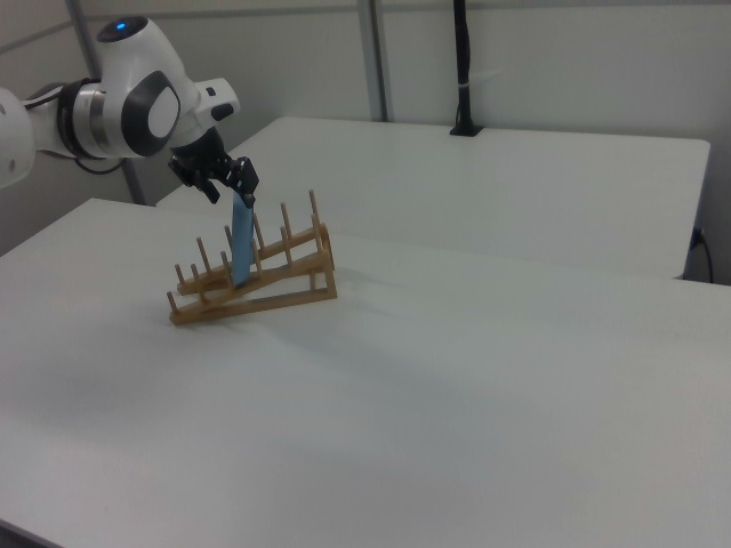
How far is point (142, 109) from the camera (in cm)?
86.3
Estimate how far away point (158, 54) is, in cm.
89.9
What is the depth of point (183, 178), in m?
1.138
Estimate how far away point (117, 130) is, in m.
0.860
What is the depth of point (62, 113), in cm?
88.1
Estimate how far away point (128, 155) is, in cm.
89.6
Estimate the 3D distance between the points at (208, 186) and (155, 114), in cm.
28.4
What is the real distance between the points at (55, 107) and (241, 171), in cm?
27.8
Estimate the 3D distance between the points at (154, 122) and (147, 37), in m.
0.110
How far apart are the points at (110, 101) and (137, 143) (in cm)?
5.9
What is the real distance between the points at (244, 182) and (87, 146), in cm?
25.8
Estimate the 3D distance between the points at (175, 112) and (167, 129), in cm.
2.9
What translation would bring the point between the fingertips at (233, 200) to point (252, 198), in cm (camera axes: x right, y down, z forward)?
3.7, -0.1, -2.8
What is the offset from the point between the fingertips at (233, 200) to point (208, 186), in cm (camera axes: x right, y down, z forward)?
-4.0, -2.2, -1.2
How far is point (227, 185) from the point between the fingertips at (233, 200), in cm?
7.2
